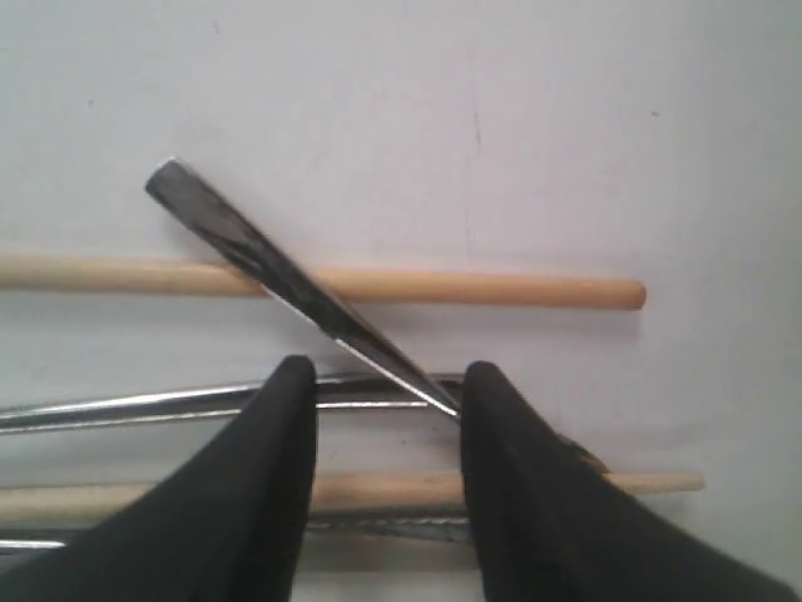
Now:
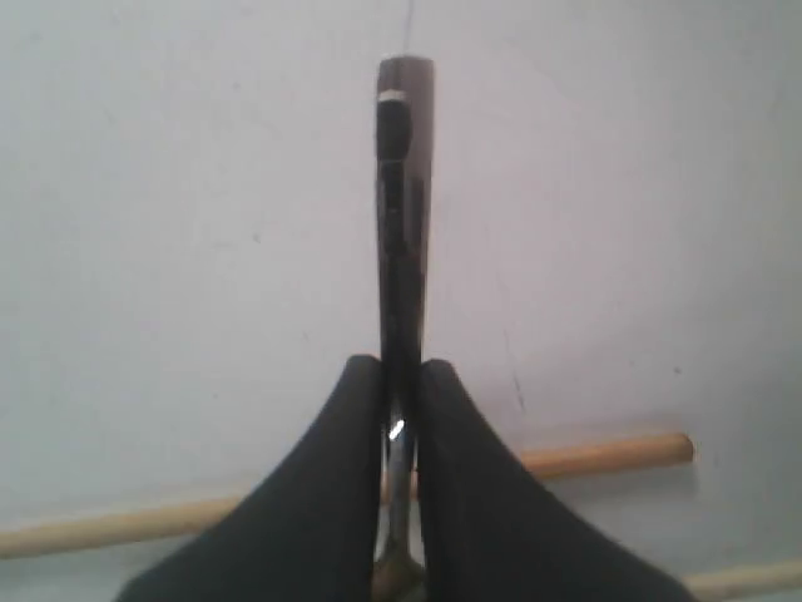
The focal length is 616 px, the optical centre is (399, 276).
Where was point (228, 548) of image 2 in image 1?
on the gripper
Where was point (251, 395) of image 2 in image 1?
[153, 107]
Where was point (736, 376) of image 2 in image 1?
[707, 128]
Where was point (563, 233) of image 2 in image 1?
out of view
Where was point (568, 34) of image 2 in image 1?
out of view
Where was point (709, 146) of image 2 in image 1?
out of view
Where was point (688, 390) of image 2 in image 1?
[656, 140]
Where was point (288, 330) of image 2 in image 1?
[202, 25]
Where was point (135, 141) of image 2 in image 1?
out of view
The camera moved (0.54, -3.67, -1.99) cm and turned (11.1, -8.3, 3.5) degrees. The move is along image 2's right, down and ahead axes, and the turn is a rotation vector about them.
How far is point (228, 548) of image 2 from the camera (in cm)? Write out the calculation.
In image 1: it moves with the camera, so can't triangulate
Estimated depth ≈ 6.9 cm
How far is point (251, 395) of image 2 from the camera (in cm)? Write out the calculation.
In image 1: (153, 107)
Lens distortion: small
Without the rotation = (153, 107) rotated by (-11.1, 8.3, -3.5) degrees = (252, 247)
Shift in y = 247 - 395 = -148 px
Pixels from centre = 247 - 276 = -29 px
Depth = (focal length · move down - pixels from centre · move ahead) / shift = (616 · (-3.67) - (-29) · (-1.99)) / (-148) = (-2260.72 - 57.71) / (-148) = -2318.43 / (-148) = 15.7 cm
